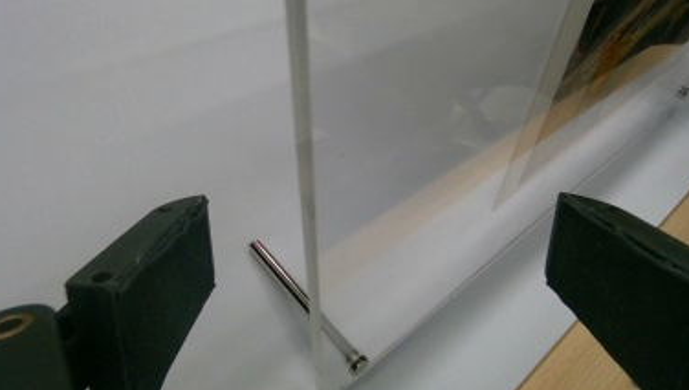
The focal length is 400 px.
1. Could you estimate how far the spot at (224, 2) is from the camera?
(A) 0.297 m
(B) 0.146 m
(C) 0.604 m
(A) 0.297 m
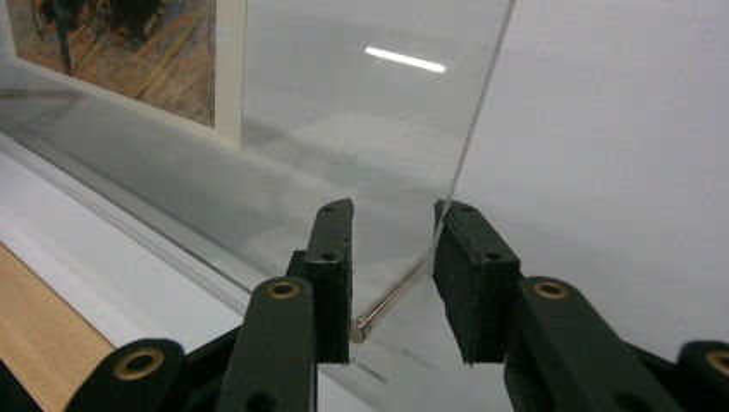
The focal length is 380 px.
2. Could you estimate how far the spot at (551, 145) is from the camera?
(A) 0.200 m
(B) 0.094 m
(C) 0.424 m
(A) 0.200 m
